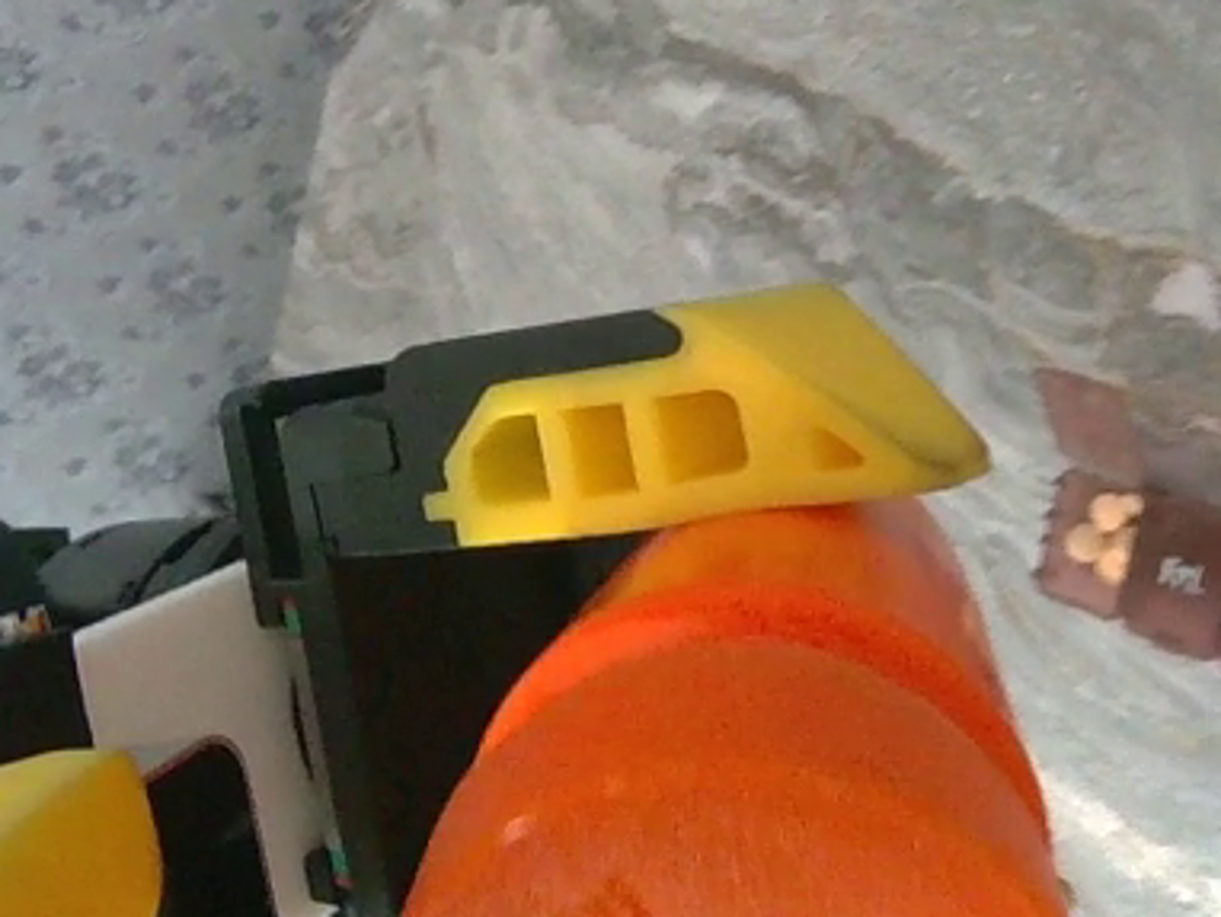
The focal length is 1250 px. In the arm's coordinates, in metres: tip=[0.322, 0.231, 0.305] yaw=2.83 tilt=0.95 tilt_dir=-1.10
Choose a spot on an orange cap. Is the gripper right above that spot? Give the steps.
Orange cap: pixel (736, 857)
Where the gripper would land: (702, 802)
Error right in the picture: about 0.012 m
Error up in the picture: about 0.000 m
Picture right, in the arm's axes = (cos(yaw), sin(yaw)) = (cos(2.83), sin(2.83)) = (-0.952, 0.307)
Picture up, in the arm's axes = (-sin(yaw), cos(yaw)) = (-0.307, -0.952)
Move = error right * picture right + error up * picture up = 0.012 * (-0.952, 0.307) + 0.000 * (-0.307, -0.952) = (-0.011, 0.004) m
Target = tip + move = (0.322, 0.231) + (-0.011, 0.004) = (0.311, 0.235) m
Distance to move = sqrt((-0.011)^2 + 0.004^2) = 0.012 m
Lined up (within 0.02 m)? 0.012 < 0.02, so yes
